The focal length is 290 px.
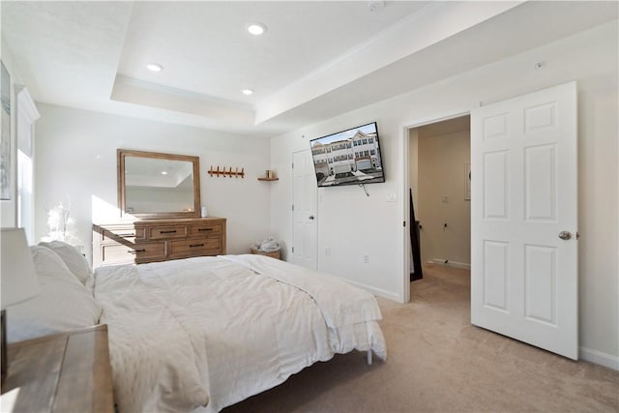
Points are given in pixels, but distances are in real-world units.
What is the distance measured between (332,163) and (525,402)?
305 cm

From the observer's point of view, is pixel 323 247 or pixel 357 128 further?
pixel 323 247

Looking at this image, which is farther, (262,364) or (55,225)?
(55,225)

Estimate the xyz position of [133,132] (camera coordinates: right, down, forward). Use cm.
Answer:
(-252, -105, 416)

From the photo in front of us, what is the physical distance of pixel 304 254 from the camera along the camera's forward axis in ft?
15.8

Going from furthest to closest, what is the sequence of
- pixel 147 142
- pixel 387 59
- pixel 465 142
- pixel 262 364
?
1. pixel 465 142
2. pixel 147 142
3. pixel 387 59
4. pixel 262 364

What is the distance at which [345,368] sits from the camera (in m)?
2.03

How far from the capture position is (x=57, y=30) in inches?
80.2

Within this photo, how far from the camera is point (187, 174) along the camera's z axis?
4637 mm

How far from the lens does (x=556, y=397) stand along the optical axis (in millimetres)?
1741

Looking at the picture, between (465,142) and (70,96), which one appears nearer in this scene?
(70,96)

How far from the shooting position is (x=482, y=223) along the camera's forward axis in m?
2.69

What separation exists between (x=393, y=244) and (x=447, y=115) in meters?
1.52

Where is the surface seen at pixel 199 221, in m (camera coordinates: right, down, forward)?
(-1.59, 0.22, 4.21)

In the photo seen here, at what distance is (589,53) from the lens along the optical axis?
2.13 metres

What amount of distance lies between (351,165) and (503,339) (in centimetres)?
239

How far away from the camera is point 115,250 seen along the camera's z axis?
11.7ft

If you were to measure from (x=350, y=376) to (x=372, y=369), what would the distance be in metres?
0.18

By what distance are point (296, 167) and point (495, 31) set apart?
331cm

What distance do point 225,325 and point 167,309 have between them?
37cm

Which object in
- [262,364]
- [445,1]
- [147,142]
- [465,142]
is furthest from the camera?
[465,142]

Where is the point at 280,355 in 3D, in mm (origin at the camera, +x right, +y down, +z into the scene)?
(-158, 800, 1560)

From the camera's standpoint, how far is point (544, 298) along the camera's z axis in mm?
2287
